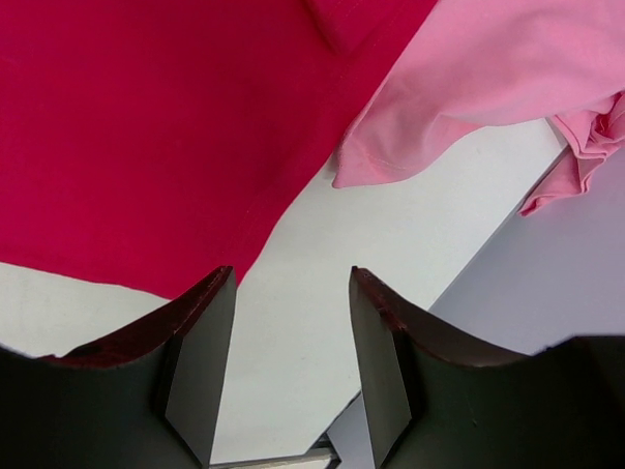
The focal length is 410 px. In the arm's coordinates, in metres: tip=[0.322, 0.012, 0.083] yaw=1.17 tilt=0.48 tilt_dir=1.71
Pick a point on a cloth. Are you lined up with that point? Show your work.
Cloth: at (519, 47)
Where the gripper would land: (228, 176)
Error right in the image ≈ 0.154 m
Error up in the image ≈ 0.053 m
Image right, in the arm's axes = (cos(yaw), sin(yaw)) = (cos(1.17), sin(1.17)) = (0.390, 0.921)
Image up, in the arm's axes = (-sin(yaw), cos(yaw)) = (-0.921, 0.390)
Move = error right × image right + error up × image up = 0.154 × (0.390, 0.921) + 0.053 × (-0.921, 0.390) = (0.011, 0.163) m
New position = tip + move = (0.322, 0.012) + (0.011, 0.163) = (0.333, 0.175) m
Distance to move = √(0.011² + 0.163²) = 0.163 m
Lined up (within 0.02 m)? 0.163 ≥ 0.02, so no
